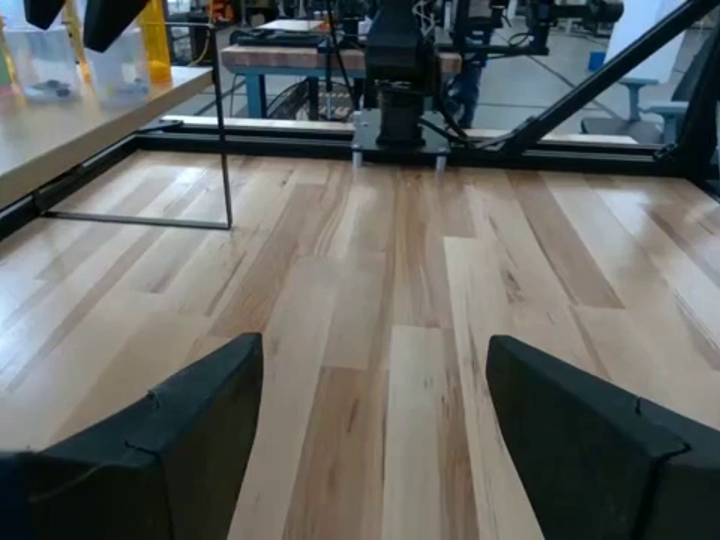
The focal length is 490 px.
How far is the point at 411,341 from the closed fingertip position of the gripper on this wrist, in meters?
0.23

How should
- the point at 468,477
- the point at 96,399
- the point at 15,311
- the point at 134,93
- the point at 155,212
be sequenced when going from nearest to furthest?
the point at 468,477 < the point at 96,399 < the point at 134,93 < the point at 15,311 < the point at 155,212

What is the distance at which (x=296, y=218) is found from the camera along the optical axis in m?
0.49

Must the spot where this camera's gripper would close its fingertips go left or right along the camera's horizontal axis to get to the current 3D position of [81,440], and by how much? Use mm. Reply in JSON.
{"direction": "left", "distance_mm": 40}

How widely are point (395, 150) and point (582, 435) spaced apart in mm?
575

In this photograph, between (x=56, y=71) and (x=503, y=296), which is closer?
(x=56, y=71)

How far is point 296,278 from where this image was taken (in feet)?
1.30

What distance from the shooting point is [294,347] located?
324 mm

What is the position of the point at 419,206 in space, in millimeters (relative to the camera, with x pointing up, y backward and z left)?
(68, -527, -63)

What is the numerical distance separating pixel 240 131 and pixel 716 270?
0.58 metres

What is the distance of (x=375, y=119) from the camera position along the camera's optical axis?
71.9 cm

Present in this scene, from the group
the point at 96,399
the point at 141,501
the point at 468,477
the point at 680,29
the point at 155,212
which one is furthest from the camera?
the point at 680,29

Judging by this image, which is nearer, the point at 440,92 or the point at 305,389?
the point at 305,389

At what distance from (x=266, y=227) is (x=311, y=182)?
0.418 ft

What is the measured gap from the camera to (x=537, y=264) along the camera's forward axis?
42.9 centimetres

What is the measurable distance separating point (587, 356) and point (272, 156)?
0.48 metres

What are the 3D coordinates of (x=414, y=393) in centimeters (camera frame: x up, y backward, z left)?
(-7.4, -29.2, -3.2)

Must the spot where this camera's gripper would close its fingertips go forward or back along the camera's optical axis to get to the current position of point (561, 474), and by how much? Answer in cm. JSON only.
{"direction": "back", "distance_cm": 3.0}

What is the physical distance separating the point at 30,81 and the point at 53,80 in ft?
0.04

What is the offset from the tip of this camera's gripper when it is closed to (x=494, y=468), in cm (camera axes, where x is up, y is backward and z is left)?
(-8.1, -13.9, -6.3)

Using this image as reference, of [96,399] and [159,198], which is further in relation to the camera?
[159,198]

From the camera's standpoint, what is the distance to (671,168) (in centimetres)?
61.7

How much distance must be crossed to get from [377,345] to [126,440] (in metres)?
0.27

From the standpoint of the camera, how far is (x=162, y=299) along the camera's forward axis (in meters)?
0.36

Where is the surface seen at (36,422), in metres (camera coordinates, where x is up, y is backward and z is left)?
(-0.085, -0.261, 0.180)

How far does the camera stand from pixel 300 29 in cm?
181.3

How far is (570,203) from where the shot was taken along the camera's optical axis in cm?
54.6
